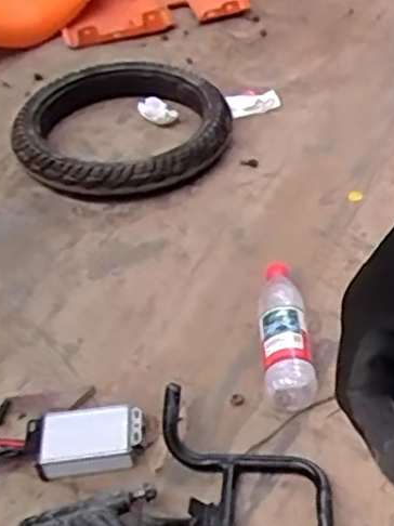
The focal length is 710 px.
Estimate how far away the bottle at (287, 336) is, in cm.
93.7
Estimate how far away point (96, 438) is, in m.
0.809
